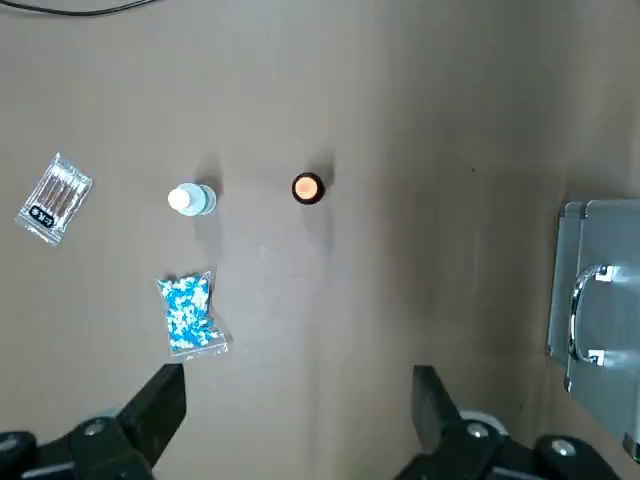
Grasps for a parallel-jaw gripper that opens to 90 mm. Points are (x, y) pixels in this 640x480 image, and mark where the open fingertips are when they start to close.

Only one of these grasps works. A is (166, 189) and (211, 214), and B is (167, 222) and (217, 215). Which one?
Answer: A

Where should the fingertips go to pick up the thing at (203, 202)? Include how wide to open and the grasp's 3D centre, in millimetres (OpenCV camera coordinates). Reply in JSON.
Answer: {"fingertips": [[191, 222], [192, 176]], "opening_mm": 64, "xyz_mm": [-183, -65, 546]}

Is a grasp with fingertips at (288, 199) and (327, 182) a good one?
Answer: Yes

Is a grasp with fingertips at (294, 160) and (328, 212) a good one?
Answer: Yes

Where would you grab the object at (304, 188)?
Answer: [[295, 208], [321, 170]]

